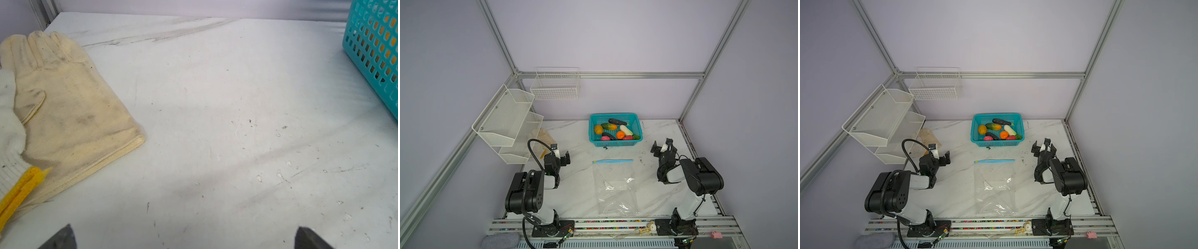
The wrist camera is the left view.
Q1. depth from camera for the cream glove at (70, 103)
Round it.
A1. It's 23 cm away.

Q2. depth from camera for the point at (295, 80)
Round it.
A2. It's 28 cm away.

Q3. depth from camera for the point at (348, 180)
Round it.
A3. It's 20 cm away.

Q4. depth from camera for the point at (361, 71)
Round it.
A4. It's 28 cm away.

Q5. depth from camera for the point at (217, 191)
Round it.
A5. It's 18 cm away.

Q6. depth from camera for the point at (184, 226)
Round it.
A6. It's 17 cm away.

